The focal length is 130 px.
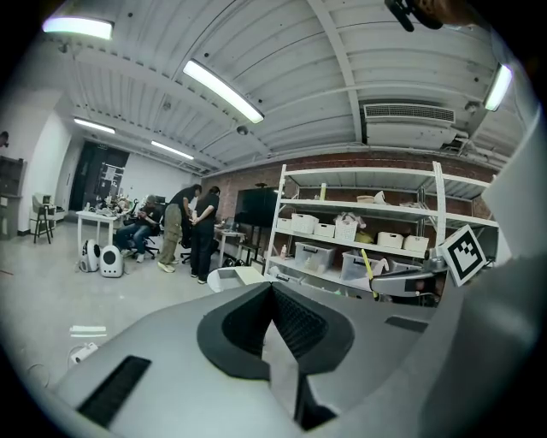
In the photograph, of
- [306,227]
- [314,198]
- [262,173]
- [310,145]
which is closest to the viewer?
[306,227]

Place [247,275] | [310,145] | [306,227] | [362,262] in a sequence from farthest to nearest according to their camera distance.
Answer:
[310,145] > [306,227] > [362,262] > [247,275]

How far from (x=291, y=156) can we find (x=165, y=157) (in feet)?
14.860

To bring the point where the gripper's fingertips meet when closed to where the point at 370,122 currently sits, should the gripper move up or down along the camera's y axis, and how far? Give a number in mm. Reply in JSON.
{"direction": "up", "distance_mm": 1428}

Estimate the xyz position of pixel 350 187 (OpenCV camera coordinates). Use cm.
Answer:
(128.5, -53.7, 184.5)

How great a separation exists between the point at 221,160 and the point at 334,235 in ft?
14.141

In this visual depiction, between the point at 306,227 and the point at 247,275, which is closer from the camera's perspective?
the point at 247,275

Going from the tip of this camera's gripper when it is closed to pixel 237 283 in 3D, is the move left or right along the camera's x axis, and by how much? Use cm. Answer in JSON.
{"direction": "left", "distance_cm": 22.2}

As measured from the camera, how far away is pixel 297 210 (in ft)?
7.629

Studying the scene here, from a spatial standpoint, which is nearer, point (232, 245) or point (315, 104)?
point (315, 104)

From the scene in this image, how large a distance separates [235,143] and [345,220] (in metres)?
3.106

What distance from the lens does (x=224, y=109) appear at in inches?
73.06

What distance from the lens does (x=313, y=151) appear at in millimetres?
2241

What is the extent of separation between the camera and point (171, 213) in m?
1.805

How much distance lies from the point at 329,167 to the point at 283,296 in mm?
2536

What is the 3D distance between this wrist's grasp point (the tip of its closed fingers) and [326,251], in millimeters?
1419

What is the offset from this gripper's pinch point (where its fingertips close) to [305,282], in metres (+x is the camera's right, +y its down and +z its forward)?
(0.417, 0.703, 1.355)

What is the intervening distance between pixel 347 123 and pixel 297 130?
930 millimetres

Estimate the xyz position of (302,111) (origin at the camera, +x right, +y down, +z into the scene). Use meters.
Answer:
(0.518, -1.817, 1.728)

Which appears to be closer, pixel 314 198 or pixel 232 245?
pixel 314 198

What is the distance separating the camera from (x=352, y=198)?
1865mm

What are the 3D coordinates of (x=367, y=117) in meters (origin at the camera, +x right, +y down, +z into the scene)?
(1.269, -1.368, 1.190)

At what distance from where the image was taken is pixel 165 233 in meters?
1.791

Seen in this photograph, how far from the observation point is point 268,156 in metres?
2.913

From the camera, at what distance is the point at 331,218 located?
1976mm

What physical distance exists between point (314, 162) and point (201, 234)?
2406 mm

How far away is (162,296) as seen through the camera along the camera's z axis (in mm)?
1166
